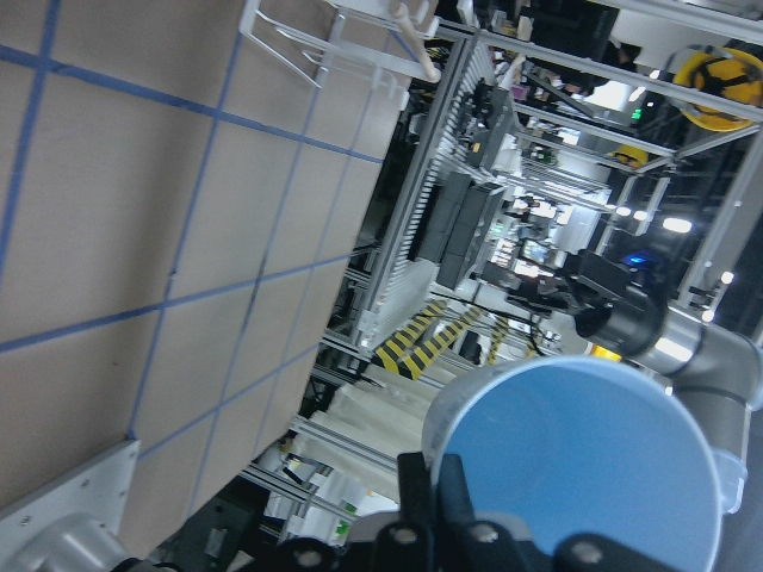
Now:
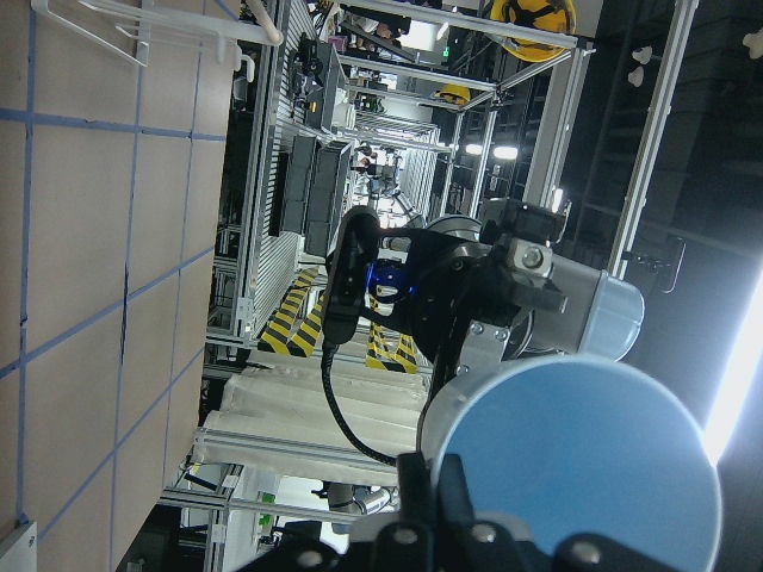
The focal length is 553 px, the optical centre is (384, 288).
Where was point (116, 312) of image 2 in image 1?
[248, 289]
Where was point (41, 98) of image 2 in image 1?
[230, 100]
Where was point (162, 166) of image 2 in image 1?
[317, 174]
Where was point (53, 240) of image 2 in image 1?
[211, 214]
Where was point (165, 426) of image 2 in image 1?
[267, 402]
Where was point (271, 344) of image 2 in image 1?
[383, 360]
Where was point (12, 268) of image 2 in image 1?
[175, 229]
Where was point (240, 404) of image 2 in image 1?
[345, 412]
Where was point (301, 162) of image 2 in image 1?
[451, 196]
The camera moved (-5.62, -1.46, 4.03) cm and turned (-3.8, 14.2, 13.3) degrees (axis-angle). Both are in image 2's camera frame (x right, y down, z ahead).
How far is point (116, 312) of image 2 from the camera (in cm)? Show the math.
Match in image 1: (248, 289)
Lens distortion: small
Without the rotation = (248, 289) rotated by (3.8, -14.2, -13.3) degrees = (91, 302)
Shift in x = 91 - 116 = -25 px
Pixels from centre = 91 - 384 = -293 px
Depth = (focal length * move right - pixels from centre * move ahead) / shift = (553 * (-5.62) - (-293) * 4.03) / (-25) = (-3107.86 - (-1180.79)) / (-25) = -1927.07 / (-25) = 77.1 cm
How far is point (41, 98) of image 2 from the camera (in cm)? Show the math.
Match in image 1: (230, 100)
Lens distortion: small
Without the rotation = (230, 100) rotated by (3.8, -14.2, -13.3) degrees = (10, 97)
Shift in x = 10 - 41 = -31 px
Pixels from centre = 10 - 384 = -374 px
Depth = (focal length * move right - pixels from centre * move ahead) / shift = (553 * (-5.62) - (-374) * 4.03) / (-31) = (-3107.86 - (-1507.22)) / (-31) = -1600.64 / (-31) = 51.6 cm
